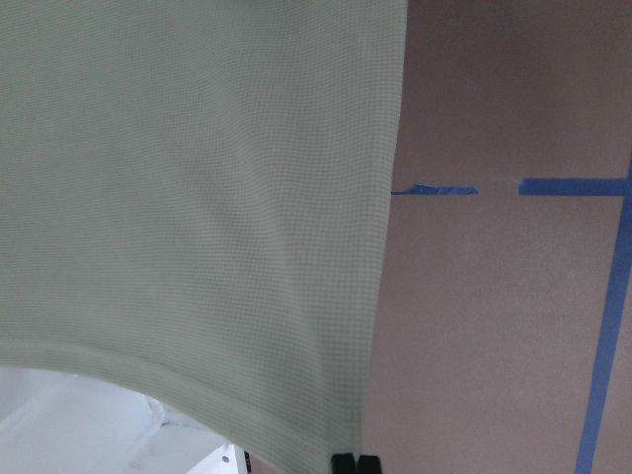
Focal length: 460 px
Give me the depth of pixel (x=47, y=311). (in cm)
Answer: 25.9 centimetres.
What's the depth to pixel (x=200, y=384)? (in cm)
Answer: 21.7 centimetres.
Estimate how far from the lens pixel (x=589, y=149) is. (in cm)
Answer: 24.9 centimetres.
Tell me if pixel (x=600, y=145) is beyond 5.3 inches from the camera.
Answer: Yes.
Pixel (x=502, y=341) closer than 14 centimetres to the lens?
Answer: No.
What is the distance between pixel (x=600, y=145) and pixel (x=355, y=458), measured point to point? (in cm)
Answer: 20.8 centimetres.
